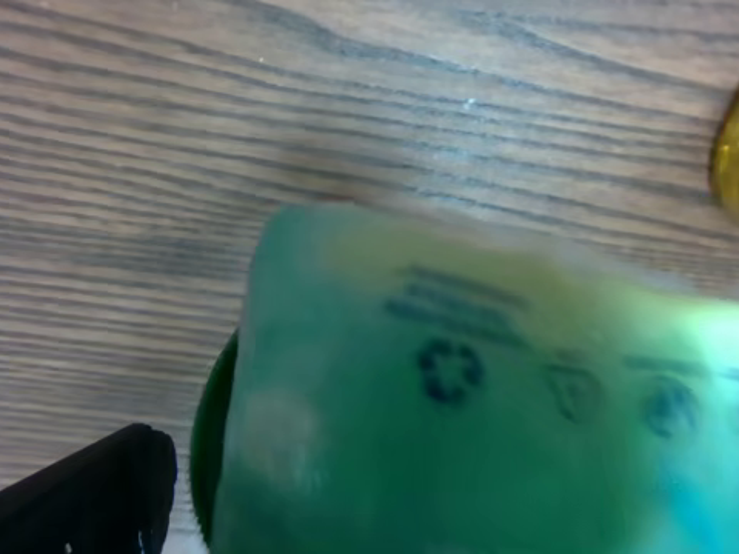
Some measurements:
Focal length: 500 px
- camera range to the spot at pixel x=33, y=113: 14.0 centimetres
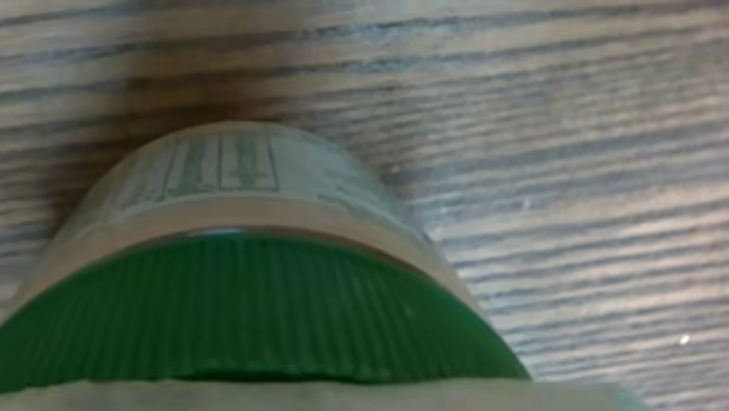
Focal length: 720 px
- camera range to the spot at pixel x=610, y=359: 15.2 centimetres
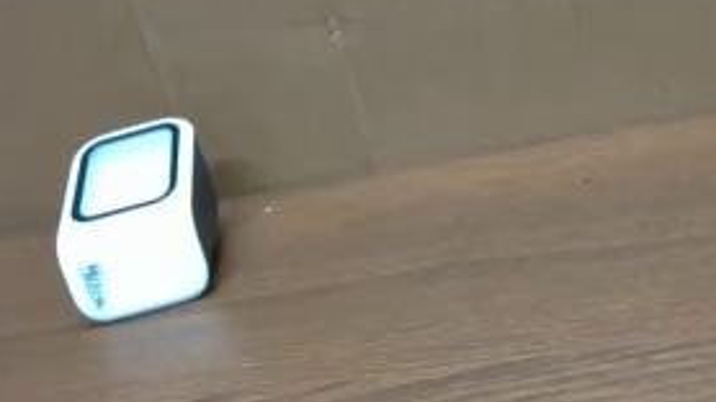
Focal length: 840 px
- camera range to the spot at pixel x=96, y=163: 59.3 centimetres
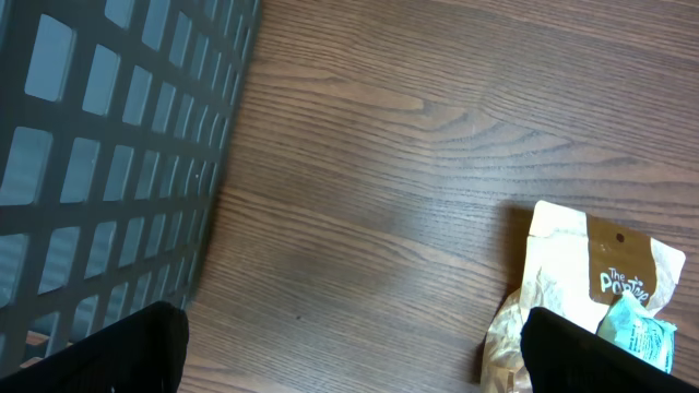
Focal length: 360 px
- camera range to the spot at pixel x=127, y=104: 15.6 centimetres
